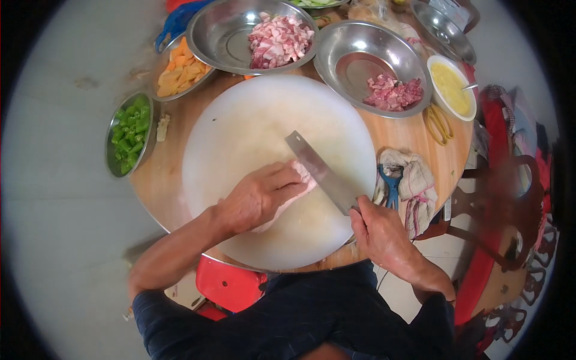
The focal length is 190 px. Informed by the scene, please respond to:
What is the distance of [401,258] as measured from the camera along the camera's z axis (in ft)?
0.712

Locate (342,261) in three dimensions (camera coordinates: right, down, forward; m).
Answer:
(0.134, 0.171, 0.370)

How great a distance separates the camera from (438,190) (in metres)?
0.335

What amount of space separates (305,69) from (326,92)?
0.098 metres

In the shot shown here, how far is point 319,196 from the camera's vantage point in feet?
1.137

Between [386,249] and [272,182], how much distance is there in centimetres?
19.7

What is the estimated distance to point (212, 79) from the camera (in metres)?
0.438

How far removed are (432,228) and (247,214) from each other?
852 millimetres

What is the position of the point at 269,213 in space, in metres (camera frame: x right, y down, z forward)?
(-0.019, 0.044, 0.273)

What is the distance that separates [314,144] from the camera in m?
0.357

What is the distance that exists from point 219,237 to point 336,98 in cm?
34.8

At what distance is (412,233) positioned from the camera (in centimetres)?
34.1

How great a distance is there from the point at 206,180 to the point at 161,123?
232 mm

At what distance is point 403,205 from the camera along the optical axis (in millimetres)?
353

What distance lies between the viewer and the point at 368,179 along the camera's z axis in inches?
13.22

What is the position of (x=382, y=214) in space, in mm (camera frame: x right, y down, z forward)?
(142, 43, 231)

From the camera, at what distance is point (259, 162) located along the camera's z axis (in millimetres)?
370

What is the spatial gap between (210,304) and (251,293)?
54.1 cm
